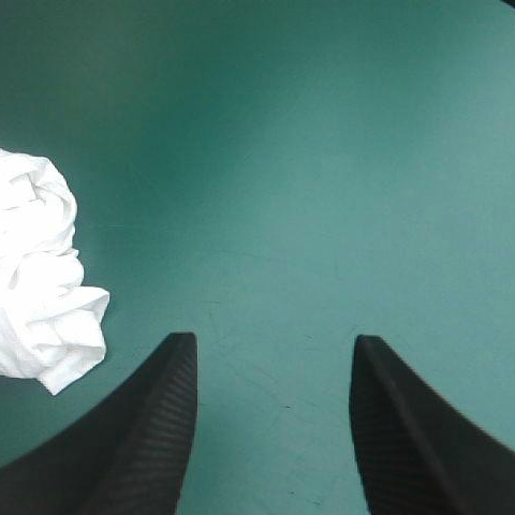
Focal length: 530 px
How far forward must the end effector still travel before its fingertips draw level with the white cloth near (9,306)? 0.245 m
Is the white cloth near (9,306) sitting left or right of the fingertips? left
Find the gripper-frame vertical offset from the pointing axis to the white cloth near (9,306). 0.117 m down
